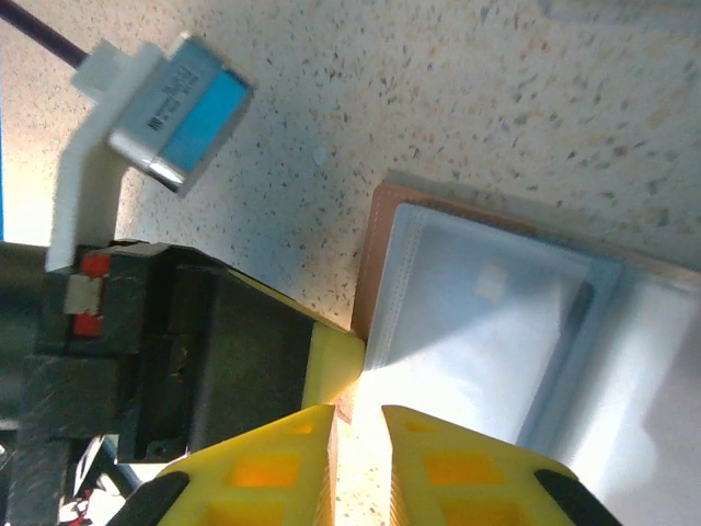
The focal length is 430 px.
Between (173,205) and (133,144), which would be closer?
(133,144)

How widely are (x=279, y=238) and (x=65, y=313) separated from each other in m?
0.112

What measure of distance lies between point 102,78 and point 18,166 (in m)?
0.404

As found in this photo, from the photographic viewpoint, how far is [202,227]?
9.52 inches

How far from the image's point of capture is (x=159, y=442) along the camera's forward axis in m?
0.132

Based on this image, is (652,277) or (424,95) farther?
(424,95)

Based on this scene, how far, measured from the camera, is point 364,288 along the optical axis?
16.9 cm

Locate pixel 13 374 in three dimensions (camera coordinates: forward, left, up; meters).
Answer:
(0.112, 0.089, -0.028)

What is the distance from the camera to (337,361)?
0.489 ft

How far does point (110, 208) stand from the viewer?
0.419 ft

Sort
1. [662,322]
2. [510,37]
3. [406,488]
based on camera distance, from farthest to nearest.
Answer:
1. [510,37]
2. [662,322]
3. [406,488]

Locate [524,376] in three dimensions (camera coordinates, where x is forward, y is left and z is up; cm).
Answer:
(12.4, -5.0, -3.2)

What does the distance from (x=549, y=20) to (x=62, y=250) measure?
0.149 meters

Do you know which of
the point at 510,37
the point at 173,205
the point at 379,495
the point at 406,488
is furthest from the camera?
the point at 173,205

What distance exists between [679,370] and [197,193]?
8.87 inches

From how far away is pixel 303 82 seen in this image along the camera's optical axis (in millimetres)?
183

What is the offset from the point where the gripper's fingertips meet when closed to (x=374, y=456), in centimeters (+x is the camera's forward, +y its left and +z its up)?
(8.9, -0.8, -4.6)

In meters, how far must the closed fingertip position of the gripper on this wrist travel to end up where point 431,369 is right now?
0.056

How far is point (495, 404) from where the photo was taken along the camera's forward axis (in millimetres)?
130

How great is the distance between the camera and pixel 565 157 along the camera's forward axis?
0.124 meters

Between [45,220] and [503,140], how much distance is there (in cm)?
43.1

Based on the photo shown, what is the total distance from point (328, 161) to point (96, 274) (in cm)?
10.3

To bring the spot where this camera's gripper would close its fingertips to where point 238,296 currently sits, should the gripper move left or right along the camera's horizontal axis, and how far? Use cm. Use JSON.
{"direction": "left", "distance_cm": 3.6}

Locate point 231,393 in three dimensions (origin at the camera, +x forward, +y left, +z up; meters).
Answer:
(0.132, 0.037, -0.039)

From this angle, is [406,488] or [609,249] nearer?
[406,488]

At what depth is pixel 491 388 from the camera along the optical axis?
13.1 centimetres

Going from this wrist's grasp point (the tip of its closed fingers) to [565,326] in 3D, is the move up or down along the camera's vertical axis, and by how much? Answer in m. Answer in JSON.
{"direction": "up", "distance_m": 0.019}
